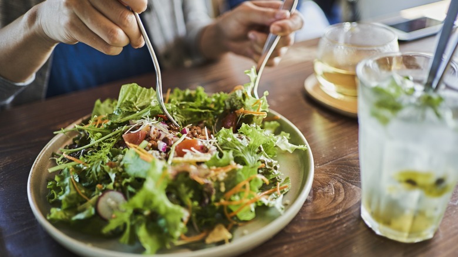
### How far is the spot at 33,138 from me, looking through this camera?
23.7 inches

### Check whether the distance from the camera to the shredded carrot at pixel 256,199 is below 30 inches. (yes/no)
yes

### Depth of the cherry tomato at pixel 188,146 from the viewer?
19.3 inches

### Give the depth of the radish slice at pixel 109,203 relative to the camera.
17.5 inches

### Work out whether the spot at 111,206 or the silver fork at pixel 155,68 is the more distant one.
the silver fork at pixel 155,68

### Is the separation between the spot at 245,184 and the camera under 10 inches? (yes/no)
no

